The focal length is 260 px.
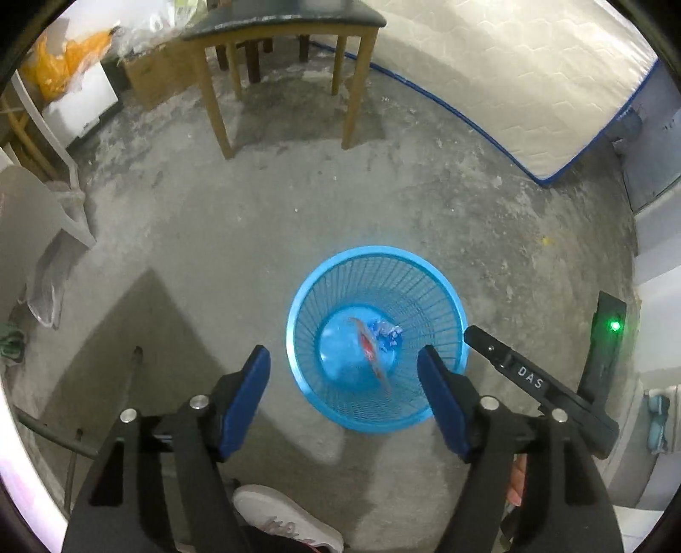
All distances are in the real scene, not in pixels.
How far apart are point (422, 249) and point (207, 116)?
818 millimetres

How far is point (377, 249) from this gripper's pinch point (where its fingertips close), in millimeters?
243

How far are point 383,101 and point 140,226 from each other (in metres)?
0.887

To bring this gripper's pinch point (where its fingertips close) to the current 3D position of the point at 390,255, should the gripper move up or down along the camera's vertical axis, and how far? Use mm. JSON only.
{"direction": "up", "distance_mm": 78}

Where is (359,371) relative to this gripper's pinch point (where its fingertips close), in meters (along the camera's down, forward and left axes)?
(0.122, 0.337, -0.034)

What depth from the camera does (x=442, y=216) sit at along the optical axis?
640 mm

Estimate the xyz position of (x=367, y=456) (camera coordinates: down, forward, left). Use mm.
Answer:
(354, 461, -56)

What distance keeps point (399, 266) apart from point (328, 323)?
0.596ft

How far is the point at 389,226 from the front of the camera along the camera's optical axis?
0.606m

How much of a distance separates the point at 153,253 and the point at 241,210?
248 millimetres

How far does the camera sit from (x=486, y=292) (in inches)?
23.46

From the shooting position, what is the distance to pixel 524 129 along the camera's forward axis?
2.117 ft

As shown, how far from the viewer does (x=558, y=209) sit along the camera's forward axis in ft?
2.492

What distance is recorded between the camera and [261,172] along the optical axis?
2.006 feet

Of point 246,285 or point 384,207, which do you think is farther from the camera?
point 384,207

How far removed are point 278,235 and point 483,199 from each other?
1.995ft

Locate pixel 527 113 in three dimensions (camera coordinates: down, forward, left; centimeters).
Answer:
(-60.5, 58.7, -65.1)

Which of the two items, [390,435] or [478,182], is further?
[478,182]

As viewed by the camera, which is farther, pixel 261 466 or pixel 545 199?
pixel 545 199

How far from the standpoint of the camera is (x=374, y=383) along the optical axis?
461 millimetres

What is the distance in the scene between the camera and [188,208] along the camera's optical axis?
560 millimetres

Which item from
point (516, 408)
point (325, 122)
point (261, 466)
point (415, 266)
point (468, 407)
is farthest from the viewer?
point (325, 122)

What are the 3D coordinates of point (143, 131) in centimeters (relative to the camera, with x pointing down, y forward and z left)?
(-57.4, 62.9, 73.1)

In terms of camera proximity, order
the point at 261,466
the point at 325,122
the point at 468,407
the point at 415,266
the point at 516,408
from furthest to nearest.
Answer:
the point at 325,122
the point at 516,408
the point at 261,466
the point at 415,266
the point at 468,407

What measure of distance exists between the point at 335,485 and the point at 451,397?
0.521 metres

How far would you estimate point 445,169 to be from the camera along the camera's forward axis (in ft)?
2.284

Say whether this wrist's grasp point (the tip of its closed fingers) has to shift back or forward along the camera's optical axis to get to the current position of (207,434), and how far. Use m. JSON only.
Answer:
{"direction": "back", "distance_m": 0.070}
